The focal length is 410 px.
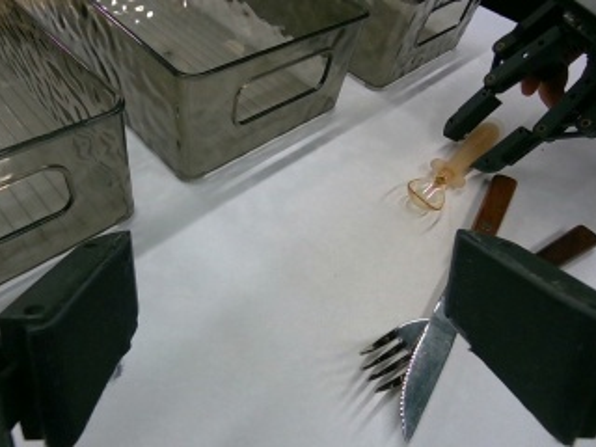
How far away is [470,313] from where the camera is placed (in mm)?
94

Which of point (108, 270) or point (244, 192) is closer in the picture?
point (108, 270)

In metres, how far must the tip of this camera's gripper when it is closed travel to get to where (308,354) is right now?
0.102

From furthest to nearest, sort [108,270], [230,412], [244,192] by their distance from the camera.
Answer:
[244,192] → [230,412] → [108,270]

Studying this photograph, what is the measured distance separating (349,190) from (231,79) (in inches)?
4.28

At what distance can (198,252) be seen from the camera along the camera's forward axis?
0.222 metres

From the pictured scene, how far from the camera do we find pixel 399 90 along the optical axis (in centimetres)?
36.6

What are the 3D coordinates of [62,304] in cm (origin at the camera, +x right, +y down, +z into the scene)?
(-3.9, 1.3, 6.3)

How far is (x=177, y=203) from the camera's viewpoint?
0.240m

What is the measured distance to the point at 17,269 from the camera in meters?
0.184

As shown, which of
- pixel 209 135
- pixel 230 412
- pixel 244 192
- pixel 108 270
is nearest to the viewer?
pixel 108 270

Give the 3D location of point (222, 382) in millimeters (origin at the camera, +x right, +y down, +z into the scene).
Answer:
(-35, 73, 182)

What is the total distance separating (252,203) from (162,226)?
5.7 cm

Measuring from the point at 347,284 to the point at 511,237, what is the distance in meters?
0.124

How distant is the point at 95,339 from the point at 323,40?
0.230 meters

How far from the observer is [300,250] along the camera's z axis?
0.778 feet

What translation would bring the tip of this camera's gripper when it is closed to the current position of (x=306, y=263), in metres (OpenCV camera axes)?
(0.005, 0.015, 0.118)

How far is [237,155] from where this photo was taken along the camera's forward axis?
0.267 meters

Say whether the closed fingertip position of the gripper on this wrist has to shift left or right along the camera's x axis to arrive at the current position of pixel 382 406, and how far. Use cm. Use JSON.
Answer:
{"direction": "right", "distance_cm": 4.0}

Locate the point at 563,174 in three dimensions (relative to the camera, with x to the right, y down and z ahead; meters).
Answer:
(0.206, -0.039, 0.334)

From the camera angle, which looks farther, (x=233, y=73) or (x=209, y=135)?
(x=209, y=135)

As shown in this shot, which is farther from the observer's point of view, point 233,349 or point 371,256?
point 371,256

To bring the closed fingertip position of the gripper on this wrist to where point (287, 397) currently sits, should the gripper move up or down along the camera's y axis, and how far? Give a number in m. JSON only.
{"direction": "down", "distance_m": 0.072}

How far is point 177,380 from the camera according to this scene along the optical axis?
17.8 centimetres

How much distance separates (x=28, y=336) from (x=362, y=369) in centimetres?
16.8

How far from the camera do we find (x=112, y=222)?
215mm

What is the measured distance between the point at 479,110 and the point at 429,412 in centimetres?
21.4
